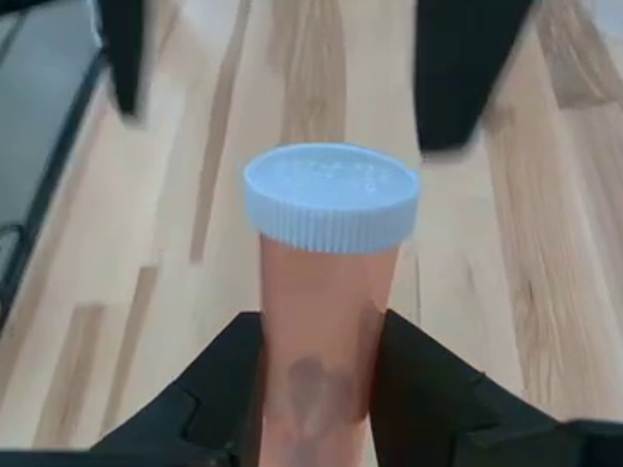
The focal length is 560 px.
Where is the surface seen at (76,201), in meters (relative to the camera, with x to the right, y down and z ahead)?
(-0.186, -0.025, 0.418)

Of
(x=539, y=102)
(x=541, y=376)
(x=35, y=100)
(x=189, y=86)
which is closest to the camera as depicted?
(x=541, y=376)

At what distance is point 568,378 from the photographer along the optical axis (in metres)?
0.263

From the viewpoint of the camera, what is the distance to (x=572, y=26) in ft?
1.282

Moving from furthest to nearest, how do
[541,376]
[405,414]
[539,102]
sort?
1. [539,102]
2. [541,376]
3. [405,414]

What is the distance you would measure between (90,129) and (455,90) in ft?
1.451

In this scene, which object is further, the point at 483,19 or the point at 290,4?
the point at 290,4

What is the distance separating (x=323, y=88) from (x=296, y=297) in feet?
1.175

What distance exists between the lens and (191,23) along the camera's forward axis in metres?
0.525

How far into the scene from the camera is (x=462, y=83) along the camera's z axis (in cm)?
9.3

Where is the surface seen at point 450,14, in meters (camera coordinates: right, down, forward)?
(0.023, -0.037, 0.097)

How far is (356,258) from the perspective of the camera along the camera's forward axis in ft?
0.256

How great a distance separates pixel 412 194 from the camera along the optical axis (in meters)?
0.077

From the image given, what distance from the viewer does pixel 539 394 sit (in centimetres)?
26.2

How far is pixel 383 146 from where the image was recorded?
0.371 m

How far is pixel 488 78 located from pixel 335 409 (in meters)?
0.060

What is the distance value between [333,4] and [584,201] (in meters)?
0.275

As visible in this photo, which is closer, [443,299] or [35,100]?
[443,299]

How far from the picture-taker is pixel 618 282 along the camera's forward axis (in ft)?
0.931

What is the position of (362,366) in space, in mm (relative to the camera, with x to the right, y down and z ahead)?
(8, 22, 92)

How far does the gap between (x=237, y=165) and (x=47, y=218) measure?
0.161 m

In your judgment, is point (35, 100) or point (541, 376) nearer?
point (541, 376)

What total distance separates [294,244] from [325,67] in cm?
38.1
